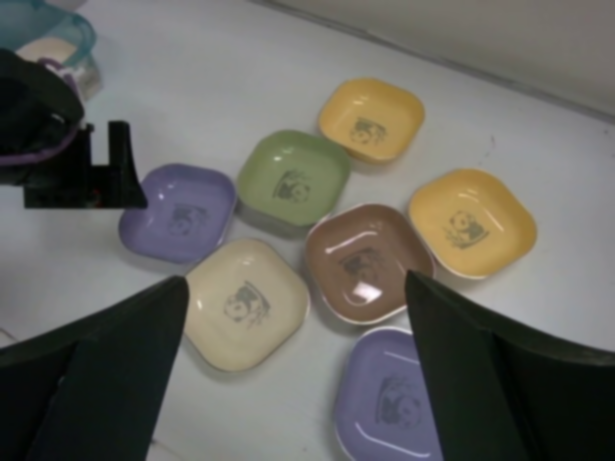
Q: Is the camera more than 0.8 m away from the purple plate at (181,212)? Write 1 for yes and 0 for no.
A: 0
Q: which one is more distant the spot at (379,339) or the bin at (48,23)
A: bin at (48,23)
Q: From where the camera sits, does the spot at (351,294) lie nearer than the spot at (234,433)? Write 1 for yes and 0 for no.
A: 0
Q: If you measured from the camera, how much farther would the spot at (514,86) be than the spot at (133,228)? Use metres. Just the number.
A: 0.114
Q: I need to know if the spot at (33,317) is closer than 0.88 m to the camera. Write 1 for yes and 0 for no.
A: 1
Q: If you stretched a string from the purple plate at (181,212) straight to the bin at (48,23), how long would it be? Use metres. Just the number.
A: 0.440
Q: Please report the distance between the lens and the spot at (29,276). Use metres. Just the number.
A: 0.500
